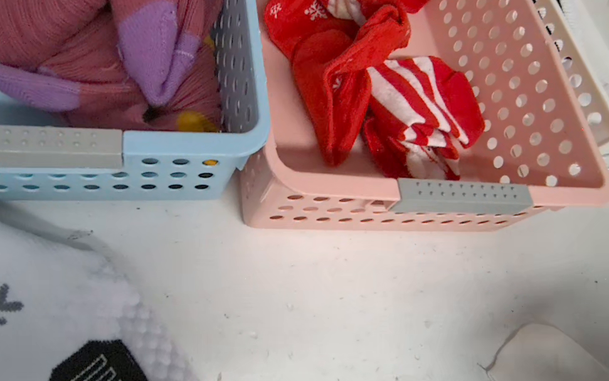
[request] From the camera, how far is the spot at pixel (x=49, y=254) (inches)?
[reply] 7.7 inches
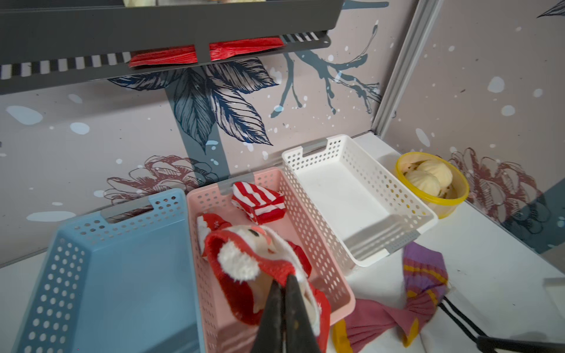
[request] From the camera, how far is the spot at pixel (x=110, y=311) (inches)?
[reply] 13.1 inches
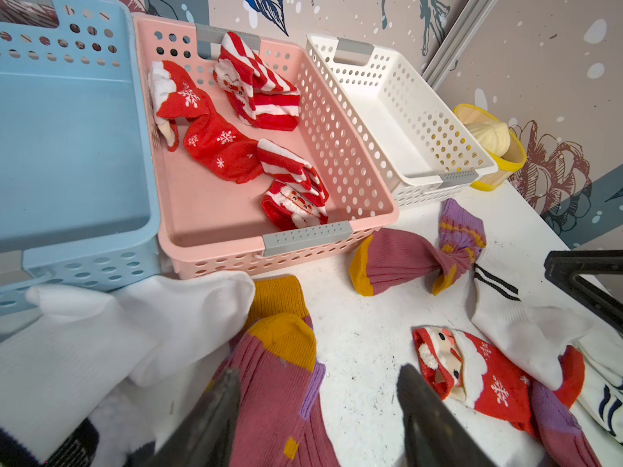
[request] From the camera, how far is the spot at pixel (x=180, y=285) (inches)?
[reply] 8.7 inches
